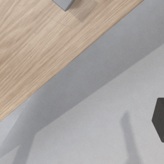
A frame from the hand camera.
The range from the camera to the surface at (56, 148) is 42.2 cm.
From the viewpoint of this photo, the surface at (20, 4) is 25.0 cm away.
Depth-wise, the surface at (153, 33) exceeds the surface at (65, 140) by 8.7 cm.
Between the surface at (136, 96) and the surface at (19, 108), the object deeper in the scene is the surface at (19, 108).
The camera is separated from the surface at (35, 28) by 26.5 cm.
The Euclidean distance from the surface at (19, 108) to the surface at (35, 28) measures 126.4 cm.
